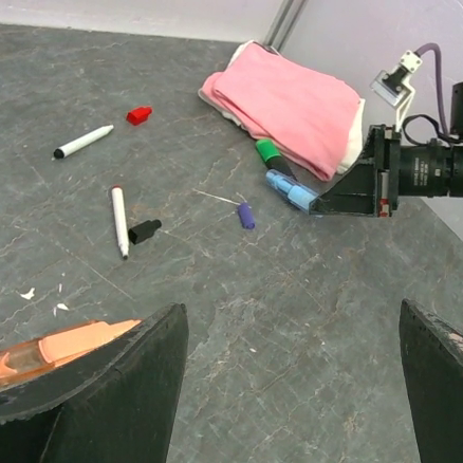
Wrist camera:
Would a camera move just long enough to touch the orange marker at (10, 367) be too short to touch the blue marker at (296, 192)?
Yes.
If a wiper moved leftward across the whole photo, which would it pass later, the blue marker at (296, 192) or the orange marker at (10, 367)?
The orange marker.
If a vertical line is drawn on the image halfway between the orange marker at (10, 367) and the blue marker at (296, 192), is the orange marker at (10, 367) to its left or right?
Left.
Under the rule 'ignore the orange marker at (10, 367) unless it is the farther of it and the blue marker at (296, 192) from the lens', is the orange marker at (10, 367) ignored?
Yes.
